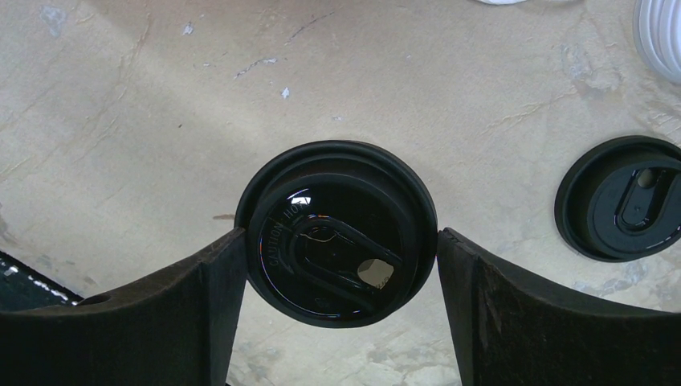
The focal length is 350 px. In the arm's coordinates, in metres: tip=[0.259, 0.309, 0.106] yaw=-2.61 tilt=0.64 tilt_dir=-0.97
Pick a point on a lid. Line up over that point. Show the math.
Lid: pixel (336, 219)
Spot straight below the gripper: (343, 234)
Gap right in the picture ~ -0.002 m
Gap up in the picture ~ 0.010 m
Picture right, in the arm's axes = (cos(yaw), sin(yaw)) = (cos(-2.61), sin(-2.61)) = (-0.862, -0.507)
Picture up, in the arm's axes = (-sin(yaw), cos(yaw)) = (0.507, -0.862)
Move = gap right * picture right + gap up * picture up = -0.002 * (-0.862, -0.507) + 0.010 * (0.507, -0.862) = (0.007, -0.008) m
New position = tip + move = (0.259, 0.309) + (0.007, -0.008) = (0.266, 0.301) m
Distance to move = sqrt(0.007**2 + (-0.008)**2) = 0.011 m
Already lined up (within 0.02 m)? 0.011 < 0.02, so yes
